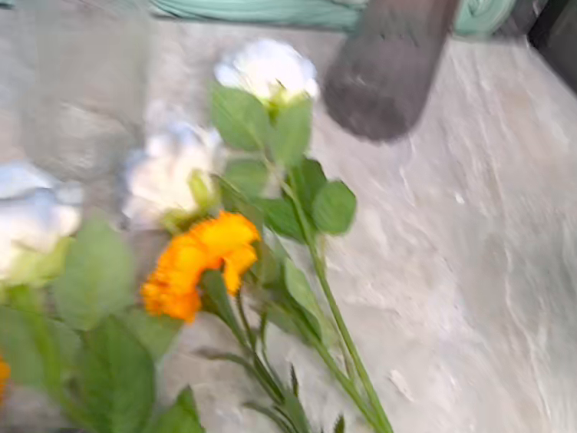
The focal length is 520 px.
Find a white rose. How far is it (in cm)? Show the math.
Pixel: (265, 66)
Edges: (215, 71), (316, 71)
Size in the image = 316 − 215 = 101 px
Actual size ≈ 8.5 cm
Depth = focal length × actual size ÷ size in the image = 520 × 8.5 ÷ 101 = 43.8 cm
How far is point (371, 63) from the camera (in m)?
0.479
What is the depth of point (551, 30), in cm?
83.6
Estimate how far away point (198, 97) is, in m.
0.467
